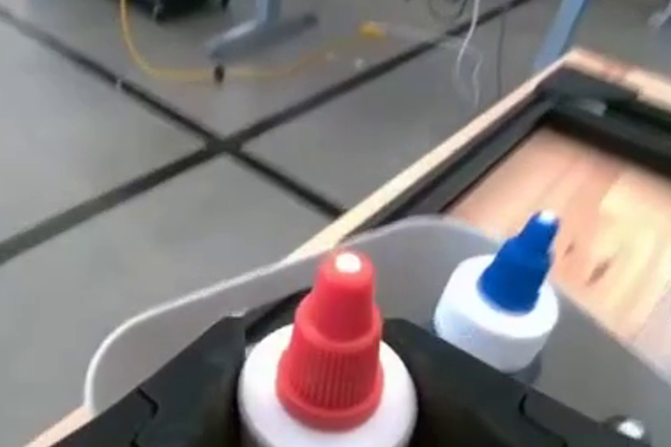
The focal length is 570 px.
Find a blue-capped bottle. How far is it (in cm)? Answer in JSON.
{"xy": [497, 306], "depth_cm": 13.4}
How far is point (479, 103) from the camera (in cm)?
228.2
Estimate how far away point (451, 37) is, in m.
2.770
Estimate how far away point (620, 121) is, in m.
0.406
